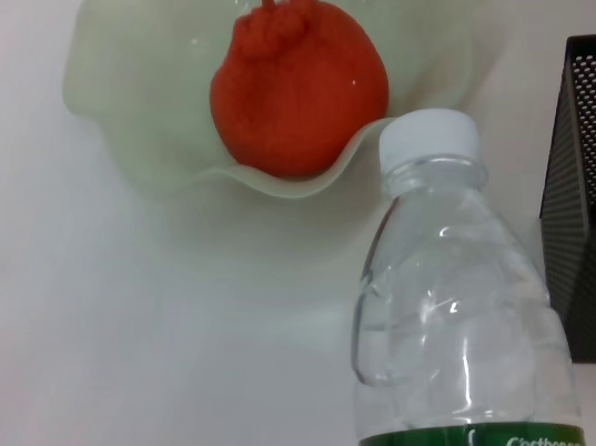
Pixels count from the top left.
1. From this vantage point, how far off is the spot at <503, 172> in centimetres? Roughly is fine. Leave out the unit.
32
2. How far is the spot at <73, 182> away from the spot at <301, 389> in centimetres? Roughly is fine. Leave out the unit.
18
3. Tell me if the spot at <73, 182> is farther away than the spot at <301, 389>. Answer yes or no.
yes
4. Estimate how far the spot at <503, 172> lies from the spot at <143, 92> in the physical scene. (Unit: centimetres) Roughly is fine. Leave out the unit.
19
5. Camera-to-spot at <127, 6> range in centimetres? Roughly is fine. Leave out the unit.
37
